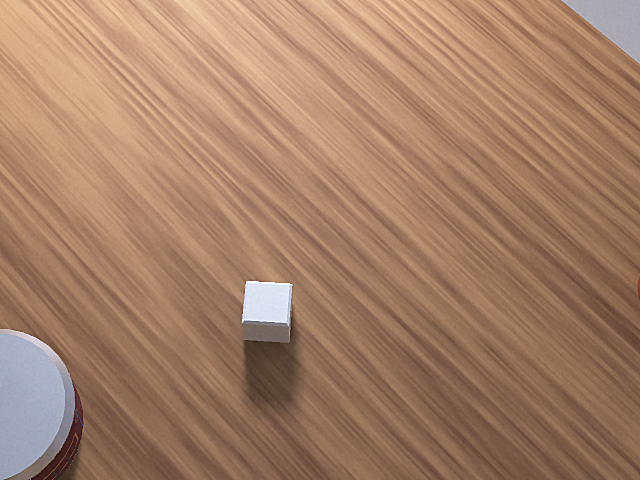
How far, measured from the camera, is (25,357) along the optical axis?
60.1 cm

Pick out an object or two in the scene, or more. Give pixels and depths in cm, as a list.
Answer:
- cube [267,311]: 62.7 cm

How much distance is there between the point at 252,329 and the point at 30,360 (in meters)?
0.112

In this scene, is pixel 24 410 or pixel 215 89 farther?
pixel 215 89

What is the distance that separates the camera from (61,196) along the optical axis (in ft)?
2.242

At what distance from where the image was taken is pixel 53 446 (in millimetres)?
582

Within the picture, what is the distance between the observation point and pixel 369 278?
2.177 ft

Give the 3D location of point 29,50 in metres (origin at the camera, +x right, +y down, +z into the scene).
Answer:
(-0.173, -0.113, 0.729)

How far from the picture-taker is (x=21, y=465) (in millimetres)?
576

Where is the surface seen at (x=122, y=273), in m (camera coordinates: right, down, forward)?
(-0.107, 0.018, 0.662)

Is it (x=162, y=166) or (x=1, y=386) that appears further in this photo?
(x=162, y=166)

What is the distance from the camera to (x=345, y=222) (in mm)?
679

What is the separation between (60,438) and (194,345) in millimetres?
92

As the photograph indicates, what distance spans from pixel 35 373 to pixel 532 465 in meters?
0.252

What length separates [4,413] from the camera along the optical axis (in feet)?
1.929

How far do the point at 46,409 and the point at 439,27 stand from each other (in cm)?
33.1

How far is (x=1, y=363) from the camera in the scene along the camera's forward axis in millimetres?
600

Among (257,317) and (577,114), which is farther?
(577,114)
